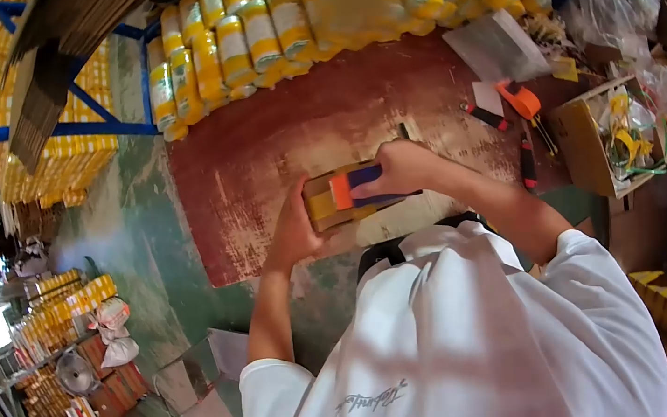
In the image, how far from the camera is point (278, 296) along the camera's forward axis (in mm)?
479

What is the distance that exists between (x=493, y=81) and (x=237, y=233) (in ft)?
3.129

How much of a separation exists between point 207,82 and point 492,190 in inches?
30.18

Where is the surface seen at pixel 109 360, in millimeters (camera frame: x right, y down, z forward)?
(-2622, 1642, 2179)

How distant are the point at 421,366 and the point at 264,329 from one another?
30.8 centimetres

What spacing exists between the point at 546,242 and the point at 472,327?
208 mm

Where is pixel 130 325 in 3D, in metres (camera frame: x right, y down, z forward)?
(-2.377, 1.276, 2.480)

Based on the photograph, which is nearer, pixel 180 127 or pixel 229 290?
pixel 180 127

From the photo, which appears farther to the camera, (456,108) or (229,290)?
(229,290)

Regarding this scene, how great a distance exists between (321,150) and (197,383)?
181.4 centimetres

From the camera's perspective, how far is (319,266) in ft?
5.632

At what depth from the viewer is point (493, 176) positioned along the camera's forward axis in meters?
0.708

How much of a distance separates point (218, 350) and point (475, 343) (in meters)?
2.236

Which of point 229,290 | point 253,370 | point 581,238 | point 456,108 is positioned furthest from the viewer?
point 229,290

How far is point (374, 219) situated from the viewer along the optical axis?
31.90 inches

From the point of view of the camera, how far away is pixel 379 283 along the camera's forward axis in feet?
1.381

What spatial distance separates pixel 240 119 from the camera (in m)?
0.899

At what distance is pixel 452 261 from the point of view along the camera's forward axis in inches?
14.85

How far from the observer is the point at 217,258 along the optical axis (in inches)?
39.62

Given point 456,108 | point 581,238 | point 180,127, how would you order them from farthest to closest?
point 180,127 → point 456,108 → point 581,238

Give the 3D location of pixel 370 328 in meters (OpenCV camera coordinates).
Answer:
(0.046, 0.148, 0.330)

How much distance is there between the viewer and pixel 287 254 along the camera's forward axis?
499 millimetres

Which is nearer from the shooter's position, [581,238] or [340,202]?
[581,238]
